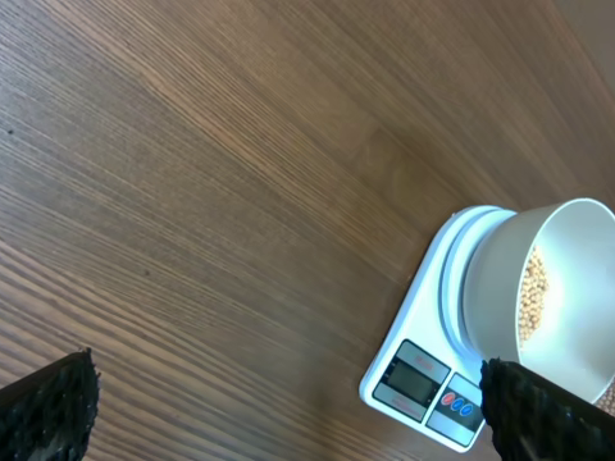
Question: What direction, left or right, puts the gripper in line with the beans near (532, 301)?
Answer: right

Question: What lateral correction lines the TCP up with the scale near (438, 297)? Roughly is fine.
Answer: right: 119 mm

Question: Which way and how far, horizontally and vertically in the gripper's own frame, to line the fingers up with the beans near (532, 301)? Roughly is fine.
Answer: right: 218 mm, down: 156 mm

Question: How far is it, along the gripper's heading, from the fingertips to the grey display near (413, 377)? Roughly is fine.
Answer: 190 mm

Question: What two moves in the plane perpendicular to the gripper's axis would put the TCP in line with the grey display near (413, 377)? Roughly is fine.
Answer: right: 96 mm, down: 191 mm

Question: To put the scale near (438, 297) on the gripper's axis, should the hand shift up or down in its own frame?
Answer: down

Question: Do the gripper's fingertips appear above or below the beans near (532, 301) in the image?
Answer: below

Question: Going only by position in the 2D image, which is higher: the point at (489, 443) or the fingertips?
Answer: the fingertips

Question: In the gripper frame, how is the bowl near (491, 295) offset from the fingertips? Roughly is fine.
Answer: right: 144 mm, down: 106 mm, forward: 187 mm

